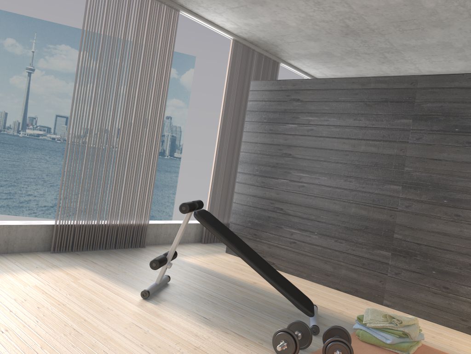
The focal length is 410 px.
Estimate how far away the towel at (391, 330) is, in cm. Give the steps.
Endpoints: (356, 316), (420, 332)
Physical size ≈ 47.3 cm
Apparent size = √((420 − 356)² + (332 − 316)²) = 66 px
Distance = focal length × physical size ÷ apparent size = 410 × 47.3 ÷ 66 = 293.8 cm
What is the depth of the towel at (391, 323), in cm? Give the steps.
Endpoints: (364, 313), (419, 330)
Physical size ≈ 40.9 cm
Apparent size = √((419 − 364)² + (330 − 313)²) = 58 px
Distance = focal length × physical size ÷ apparent size = 410 × 40.9 ÷ 58 = 289.1 cm
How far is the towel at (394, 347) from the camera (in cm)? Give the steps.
Endpoints: (355, 334), (419, 346)
Physical size ≈ 45.4 cm
Apparent size = √((419 − 355)² + (346 − 334)²) = 65 px
Distance = focal length × physical size ÷ apparent size = 410 × 45.4 ÷ 65 = 286.4 cm
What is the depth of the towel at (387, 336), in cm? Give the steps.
Endpoints: (353, 327), (423, 339)
Physical size ≈ 50.9 cm
Apparent size = √((423 − 353)² + (339 − 327)²) = 71 px
Distance = focal length × physical size ÷ apparent size = 410 × 50.9 ÷ 71 = 293.9 cm
